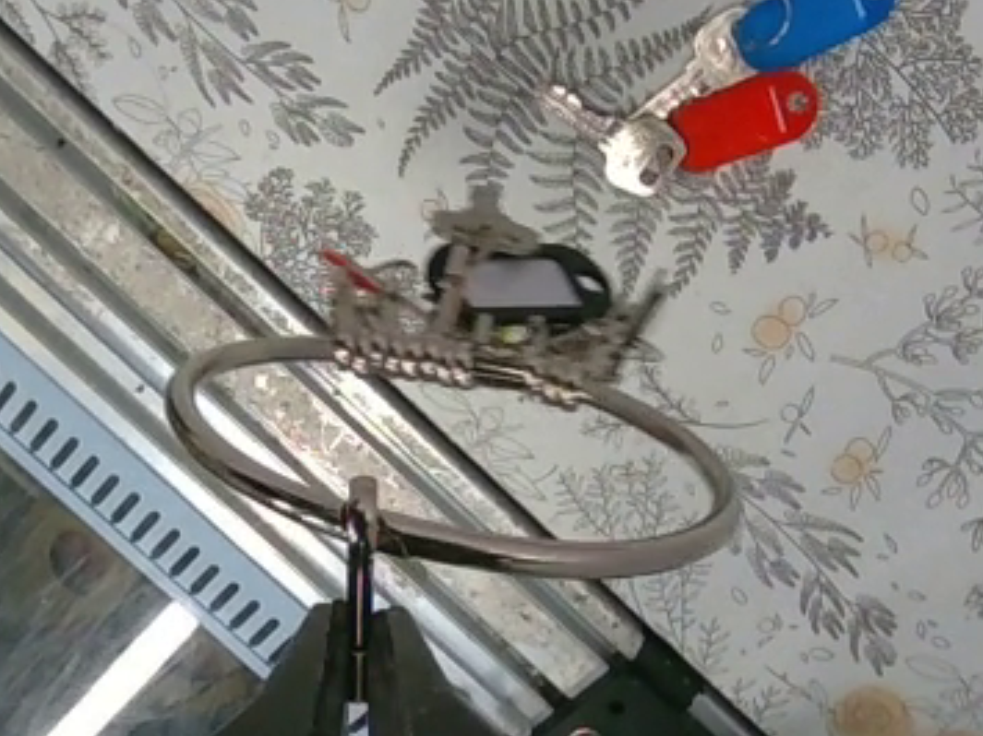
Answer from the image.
Q: Can you estimate how wide the red key at (765, 112) actually is in centimetres?
A: 2.3 centimetres
Q: Let me know the depth of the blue key at (845, 1). Measure in centimetres.
A: 32.7 centimetres
